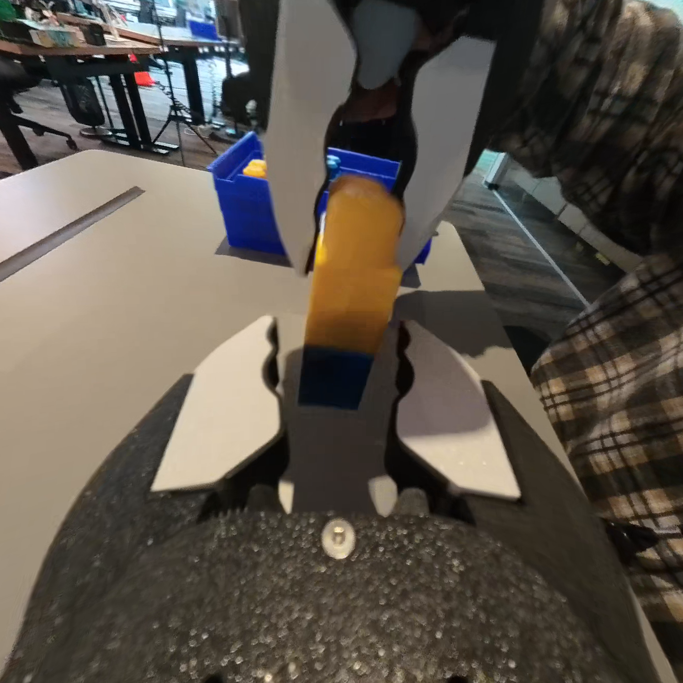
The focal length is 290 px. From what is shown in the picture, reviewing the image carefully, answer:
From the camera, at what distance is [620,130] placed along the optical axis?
234mm

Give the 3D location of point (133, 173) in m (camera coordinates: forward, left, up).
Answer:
(0.531, 0.385, 0.312)

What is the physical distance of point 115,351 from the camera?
0.262 m

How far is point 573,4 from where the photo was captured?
18.0cm

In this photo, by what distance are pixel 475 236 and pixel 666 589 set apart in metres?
2.705

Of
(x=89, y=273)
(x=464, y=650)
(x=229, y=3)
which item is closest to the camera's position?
(x=464, y=650)

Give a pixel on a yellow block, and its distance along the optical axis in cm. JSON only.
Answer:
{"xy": [351, 284], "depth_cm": 10.2}

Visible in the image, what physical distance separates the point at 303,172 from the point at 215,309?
25.0cm

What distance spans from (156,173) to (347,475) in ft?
2.102

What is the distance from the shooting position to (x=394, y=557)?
0.155ft

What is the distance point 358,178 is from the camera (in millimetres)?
108

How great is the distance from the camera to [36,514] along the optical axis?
17.4cm

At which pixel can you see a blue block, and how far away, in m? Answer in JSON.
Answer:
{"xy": [332, 380], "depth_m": 0.135}

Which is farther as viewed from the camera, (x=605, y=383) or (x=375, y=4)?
(x=605, y=383)

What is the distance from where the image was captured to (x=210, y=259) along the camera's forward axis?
0.386 metres

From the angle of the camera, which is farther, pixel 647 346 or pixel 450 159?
pixel 647 346

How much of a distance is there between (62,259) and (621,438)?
62.3 cm

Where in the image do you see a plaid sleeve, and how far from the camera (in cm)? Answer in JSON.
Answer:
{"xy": [609, 388], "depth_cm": 29.6}

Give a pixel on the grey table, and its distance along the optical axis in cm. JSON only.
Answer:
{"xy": [111, 295], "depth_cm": 30.9}

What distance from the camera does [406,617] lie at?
4.1 centimetres

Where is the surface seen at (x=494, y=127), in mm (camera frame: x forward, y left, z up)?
(108, -58, 81)
